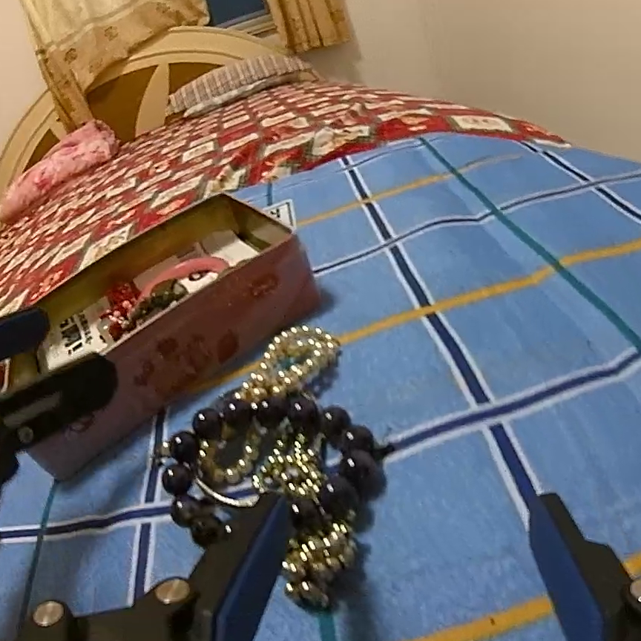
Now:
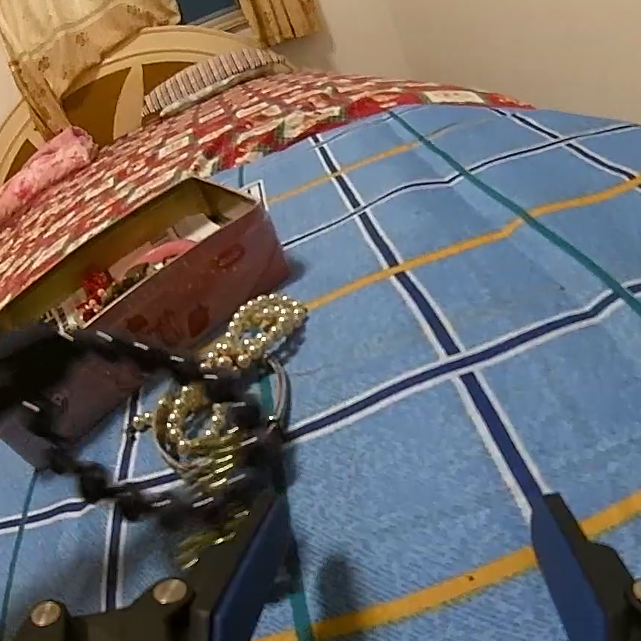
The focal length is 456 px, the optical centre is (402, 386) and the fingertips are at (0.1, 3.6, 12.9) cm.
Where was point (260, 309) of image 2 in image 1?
[295, 341]
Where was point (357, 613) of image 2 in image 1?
out of view
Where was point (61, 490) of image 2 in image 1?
[82, 504]
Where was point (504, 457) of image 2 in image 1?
[528, 509]
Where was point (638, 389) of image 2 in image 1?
out of view
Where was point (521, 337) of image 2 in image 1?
[549, 391]
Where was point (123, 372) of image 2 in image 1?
[150, 392]
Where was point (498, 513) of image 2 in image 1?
[521, 562]
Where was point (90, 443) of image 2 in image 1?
[113, 459]
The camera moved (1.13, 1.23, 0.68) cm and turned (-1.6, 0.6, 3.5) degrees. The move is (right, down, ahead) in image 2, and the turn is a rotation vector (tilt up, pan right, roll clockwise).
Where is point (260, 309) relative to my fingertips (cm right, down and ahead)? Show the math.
Match in image 1: (295, 341)
Lens distortion: too large to triangulate
Depth ≈ 21.1 cm
Right of the camera ≈ -6.9 cm
Down from the camera ≈ -3.7 cm
From the fingertips = (right, down, depth) - fingertips = (-6.9, -3.7, 21.1) - (0.1, 3.6, 12.9) = (-7.0, -7.3, 8.2) cm
Would the fingertips close on that exact spot? no
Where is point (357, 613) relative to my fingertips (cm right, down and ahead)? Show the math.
Match in image 1: out of view, so can't triangulate
Depth ≈ 11.9 cm
Right of the camera ≈ -1.3 cm
Down from the camera ≈ 6.5 cm
From the fingertips = (right, down, depth) - fingertips = (-1.3, 6.5, 11.9) - (0.1, 3.6, 12.9) = (-1.4, 2.9, -1.0) cm
Would the fingertips close on that exact spot? no
